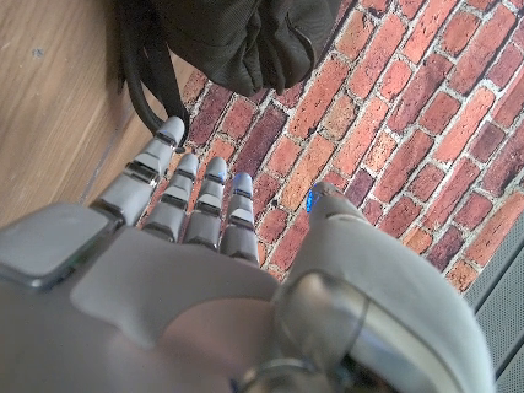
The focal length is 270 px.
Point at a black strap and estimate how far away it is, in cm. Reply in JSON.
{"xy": [149, 68], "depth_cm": 32.5}
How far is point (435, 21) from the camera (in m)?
0.62
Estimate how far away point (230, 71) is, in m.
0.27
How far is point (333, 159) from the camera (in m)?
0.67
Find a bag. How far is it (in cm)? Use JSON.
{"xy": [238, 6], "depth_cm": 18.1}
